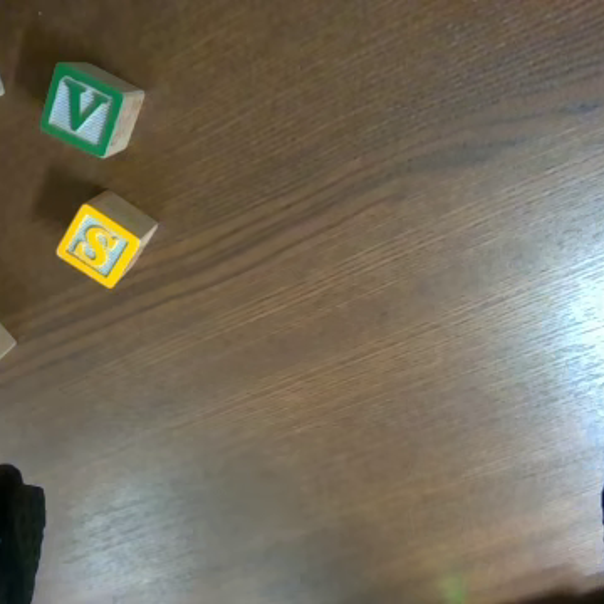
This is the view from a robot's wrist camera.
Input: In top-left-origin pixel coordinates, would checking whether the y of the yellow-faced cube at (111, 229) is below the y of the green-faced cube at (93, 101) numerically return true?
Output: No.
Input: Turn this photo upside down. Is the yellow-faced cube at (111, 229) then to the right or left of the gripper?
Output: Right.
